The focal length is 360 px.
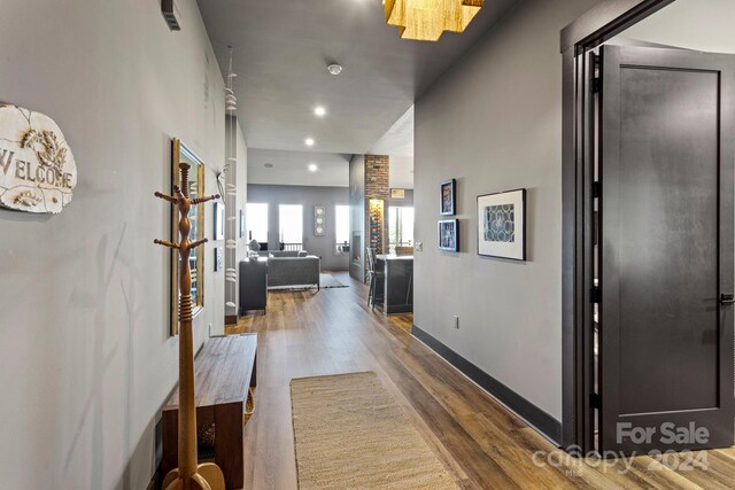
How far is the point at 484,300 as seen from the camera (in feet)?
10.1

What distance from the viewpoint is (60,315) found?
106cm

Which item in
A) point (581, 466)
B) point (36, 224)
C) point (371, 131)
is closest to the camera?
point (36, 224)

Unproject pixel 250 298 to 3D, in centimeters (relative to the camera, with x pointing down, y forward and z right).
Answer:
(88, 584, -190)

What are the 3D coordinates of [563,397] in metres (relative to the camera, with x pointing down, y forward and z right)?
(0.94, 2.21, 1.21)

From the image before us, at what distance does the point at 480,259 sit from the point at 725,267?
1527 mm

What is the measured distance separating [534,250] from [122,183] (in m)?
2.41

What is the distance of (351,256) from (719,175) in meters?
8.98

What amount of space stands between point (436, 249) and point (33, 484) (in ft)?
11.5

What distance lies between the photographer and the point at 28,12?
2.98 ft

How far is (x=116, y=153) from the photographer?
140 centimetres

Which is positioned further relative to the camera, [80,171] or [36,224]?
[80,171]

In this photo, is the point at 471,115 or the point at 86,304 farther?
the point at 471,115

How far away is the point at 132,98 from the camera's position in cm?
154

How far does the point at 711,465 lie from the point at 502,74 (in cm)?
286

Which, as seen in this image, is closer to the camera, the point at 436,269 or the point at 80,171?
the point at 80,171

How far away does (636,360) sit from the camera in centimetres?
214

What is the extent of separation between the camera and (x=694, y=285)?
2.18 metres

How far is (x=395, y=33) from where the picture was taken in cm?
301

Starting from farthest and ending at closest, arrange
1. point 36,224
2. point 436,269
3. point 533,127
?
point 436,269 > point 533,127 > point 36,224

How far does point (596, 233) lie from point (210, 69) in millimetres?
3303

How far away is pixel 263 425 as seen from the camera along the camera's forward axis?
8.27ft

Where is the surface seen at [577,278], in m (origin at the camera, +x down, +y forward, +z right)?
(0.20, 2.12, 1.24)
